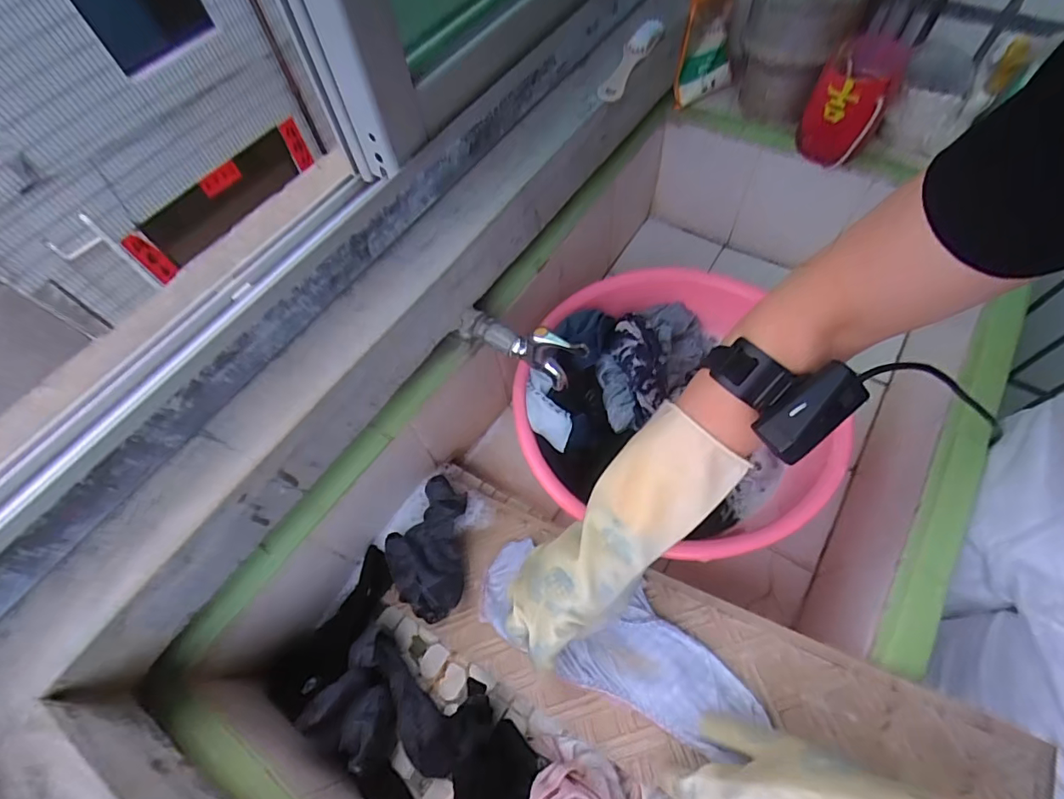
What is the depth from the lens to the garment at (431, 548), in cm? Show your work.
Edge pixels: (436, 474), (435, 623)
Actual span parallel to the image plane ≈ 16.9 cm
Span in pixels = √((436 − 435)² + (623 − 474)²) = 149 px
Focal length ≈ 500 px
Depth = focal length × actual span ÷ span in pixels = 500 × 16.9 ÷ 149 = 56.7 cm
